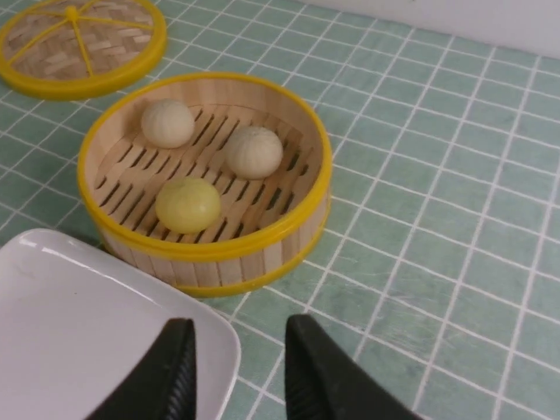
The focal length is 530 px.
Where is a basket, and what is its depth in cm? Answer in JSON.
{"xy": [221, 261], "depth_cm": 40.1}
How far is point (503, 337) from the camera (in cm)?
39.9
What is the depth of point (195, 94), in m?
0.541
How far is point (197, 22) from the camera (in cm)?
71.5
